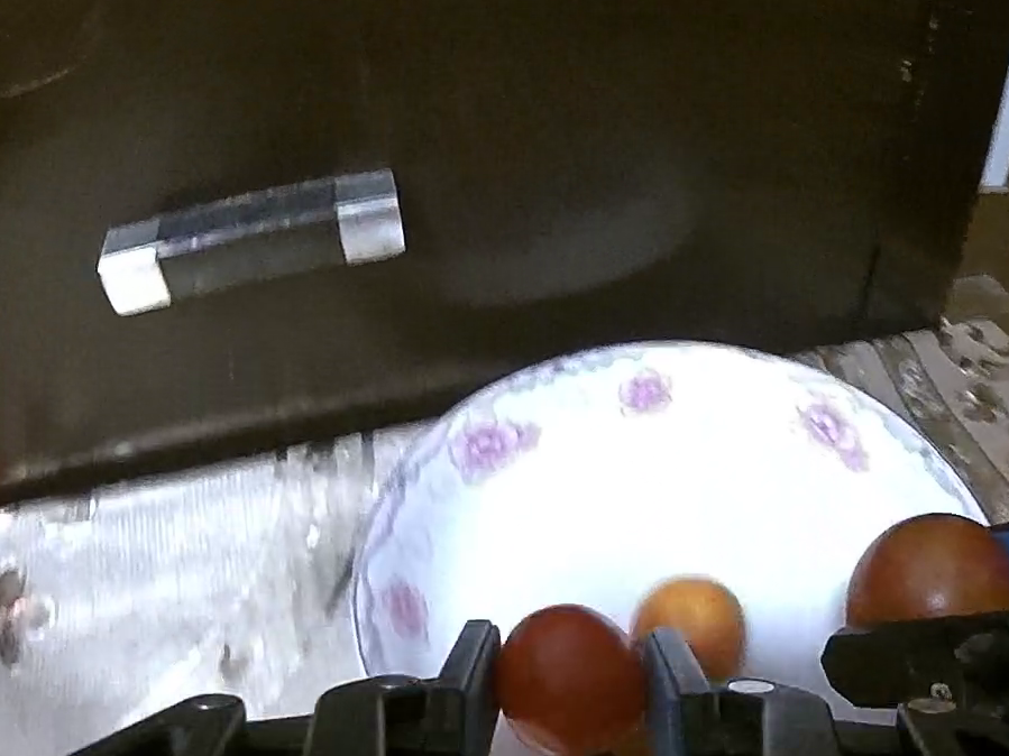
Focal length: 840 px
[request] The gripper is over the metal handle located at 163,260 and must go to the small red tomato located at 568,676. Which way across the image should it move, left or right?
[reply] Right.
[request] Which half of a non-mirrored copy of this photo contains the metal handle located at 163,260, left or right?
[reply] Left.
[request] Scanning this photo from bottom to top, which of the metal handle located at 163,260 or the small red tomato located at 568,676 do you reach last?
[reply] The metal handle.
